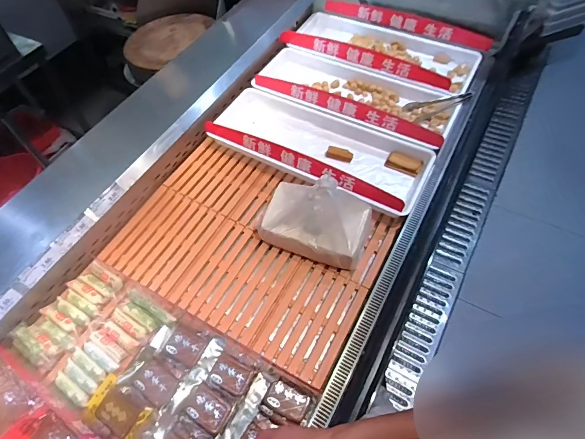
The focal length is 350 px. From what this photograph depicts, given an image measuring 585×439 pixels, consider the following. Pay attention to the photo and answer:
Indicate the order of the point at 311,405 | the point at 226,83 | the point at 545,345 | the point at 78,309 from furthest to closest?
1. the point at 545,345
2. the point at 226,83
3. the point at 78,309
4. the point at 311,405

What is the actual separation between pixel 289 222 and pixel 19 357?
2.739 ft

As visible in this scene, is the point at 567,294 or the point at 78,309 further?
the point at 567,294

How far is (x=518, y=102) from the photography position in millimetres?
2455

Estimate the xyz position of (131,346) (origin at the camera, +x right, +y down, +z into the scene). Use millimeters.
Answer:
(-447, 354, 912)

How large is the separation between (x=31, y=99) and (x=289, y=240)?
7.267 ft

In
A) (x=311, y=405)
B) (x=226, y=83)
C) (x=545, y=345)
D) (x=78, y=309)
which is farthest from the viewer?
(x=545, y=345)

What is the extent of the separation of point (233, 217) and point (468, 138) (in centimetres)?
90.8

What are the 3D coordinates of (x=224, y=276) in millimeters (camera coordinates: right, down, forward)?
(-218, 182, 1073)

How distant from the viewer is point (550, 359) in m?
1.549

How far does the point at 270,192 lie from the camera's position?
1.224m

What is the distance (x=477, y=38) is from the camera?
165.4cm

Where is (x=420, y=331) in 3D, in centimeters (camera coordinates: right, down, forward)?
(57.0, 50.9, 159.6)

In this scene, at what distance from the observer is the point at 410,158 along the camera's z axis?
4.239 ft

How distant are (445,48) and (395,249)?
1.043m

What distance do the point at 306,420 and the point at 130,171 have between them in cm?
79.3

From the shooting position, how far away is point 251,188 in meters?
1.232

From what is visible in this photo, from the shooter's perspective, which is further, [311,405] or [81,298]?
[81,298]

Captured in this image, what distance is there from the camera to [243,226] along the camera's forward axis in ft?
3.808

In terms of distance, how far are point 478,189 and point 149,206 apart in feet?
5.912

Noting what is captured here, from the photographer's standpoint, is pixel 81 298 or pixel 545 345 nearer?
pixel 81 298

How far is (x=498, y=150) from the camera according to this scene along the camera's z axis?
7.472 feet

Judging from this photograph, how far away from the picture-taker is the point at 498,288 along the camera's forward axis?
157.4 cm
